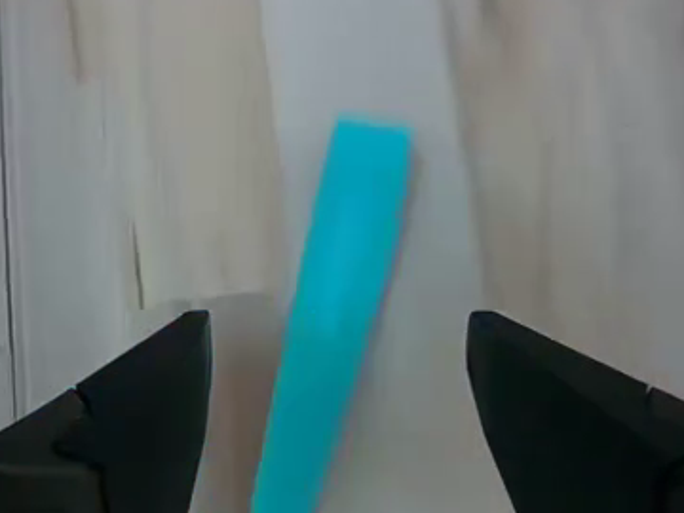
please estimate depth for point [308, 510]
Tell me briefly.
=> Depth: 0.132 m.
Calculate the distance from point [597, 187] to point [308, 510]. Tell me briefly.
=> Roughly 0.093 m.
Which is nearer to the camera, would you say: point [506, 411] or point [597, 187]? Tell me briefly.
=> Point [506, 411] is closer.
